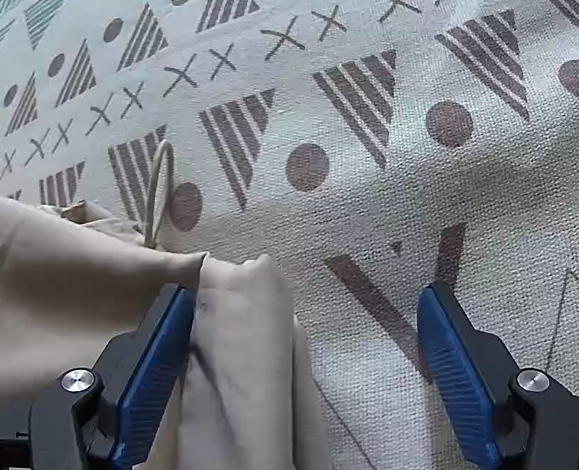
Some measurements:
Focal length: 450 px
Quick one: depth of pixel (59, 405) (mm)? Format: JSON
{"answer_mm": 72}
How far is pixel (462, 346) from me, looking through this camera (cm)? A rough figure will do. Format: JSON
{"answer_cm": 9}
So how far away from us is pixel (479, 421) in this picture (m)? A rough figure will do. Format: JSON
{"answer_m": 0.07}
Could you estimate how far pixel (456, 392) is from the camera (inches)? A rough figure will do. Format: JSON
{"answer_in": 3}
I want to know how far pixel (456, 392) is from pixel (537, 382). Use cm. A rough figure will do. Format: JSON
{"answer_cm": 2}
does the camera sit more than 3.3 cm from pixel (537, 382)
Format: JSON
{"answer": true}
